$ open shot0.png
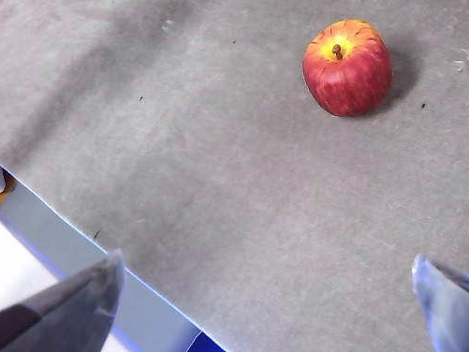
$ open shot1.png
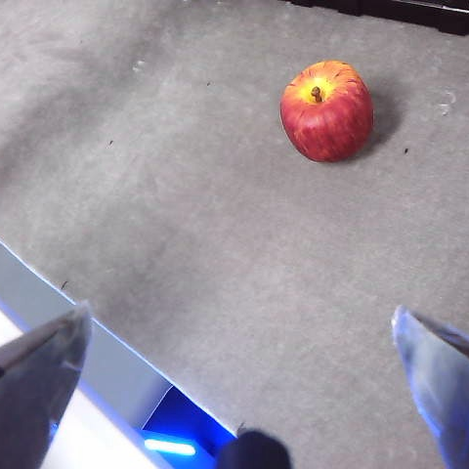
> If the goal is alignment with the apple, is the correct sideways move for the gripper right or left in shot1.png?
Right.
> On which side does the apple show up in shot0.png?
Right.
